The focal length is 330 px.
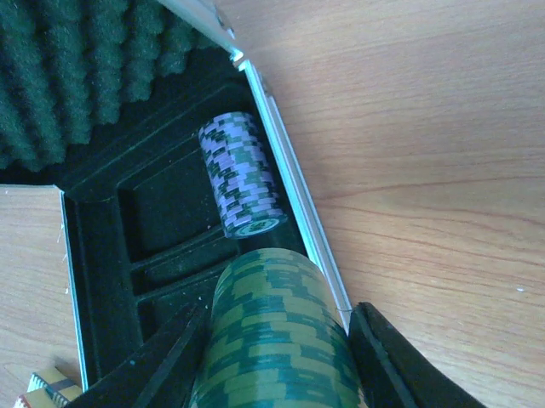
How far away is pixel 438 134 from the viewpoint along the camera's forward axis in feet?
0.61

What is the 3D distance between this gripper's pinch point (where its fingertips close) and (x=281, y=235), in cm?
11.7

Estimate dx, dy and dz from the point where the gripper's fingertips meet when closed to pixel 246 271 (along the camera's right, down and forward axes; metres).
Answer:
(-0.009, -0.014, 0.000)

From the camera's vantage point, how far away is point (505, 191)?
0.546 feet

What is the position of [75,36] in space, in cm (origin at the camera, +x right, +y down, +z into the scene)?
(-10.1, -8.5, 16.8)

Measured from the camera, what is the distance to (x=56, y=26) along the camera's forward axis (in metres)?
0.16

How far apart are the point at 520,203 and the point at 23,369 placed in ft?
1.45

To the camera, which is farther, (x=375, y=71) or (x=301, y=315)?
(x=375, y=71)

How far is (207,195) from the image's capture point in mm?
245

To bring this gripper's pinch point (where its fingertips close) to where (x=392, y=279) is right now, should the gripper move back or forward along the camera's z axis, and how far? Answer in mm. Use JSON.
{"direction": "forward", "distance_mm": 90}

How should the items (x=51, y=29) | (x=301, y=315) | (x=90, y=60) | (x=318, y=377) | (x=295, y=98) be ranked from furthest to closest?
(x=295, y=98)
(x=90, y=60)
(x=51, y=29)
(x=301, y=315)
(x=318, y=377)

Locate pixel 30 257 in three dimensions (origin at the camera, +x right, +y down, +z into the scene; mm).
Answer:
(-260, 59, 354)

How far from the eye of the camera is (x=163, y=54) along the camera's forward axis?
210 mm

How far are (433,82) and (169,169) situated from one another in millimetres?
194

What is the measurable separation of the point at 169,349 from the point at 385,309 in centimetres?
14.8

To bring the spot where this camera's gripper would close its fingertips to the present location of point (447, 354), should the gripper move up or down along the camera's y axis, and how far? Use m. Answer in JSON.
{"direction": "down", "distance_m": 0.043}

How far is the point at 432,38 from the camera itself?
0.19 meters

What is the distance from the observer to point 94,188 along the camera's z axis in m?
0.28

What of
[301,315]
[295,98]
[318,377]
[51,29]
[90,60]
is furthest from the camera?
[295,98]

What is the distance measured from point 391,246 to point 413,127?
0.07 metres

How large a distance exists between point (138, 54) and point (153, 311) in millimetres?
178

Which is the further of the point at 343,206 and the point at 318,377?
the point at 343,206

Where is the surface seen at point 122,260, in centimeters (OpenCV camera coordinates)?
(-11.9, 4.5, 26.2)

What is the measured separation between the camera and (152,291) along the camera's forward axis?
24.8 cm

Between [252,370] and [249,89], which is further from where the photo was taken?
[249,89]

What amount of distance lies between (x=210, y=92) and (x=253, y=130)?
0.04m

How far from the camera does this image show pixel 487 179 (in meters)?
0.17
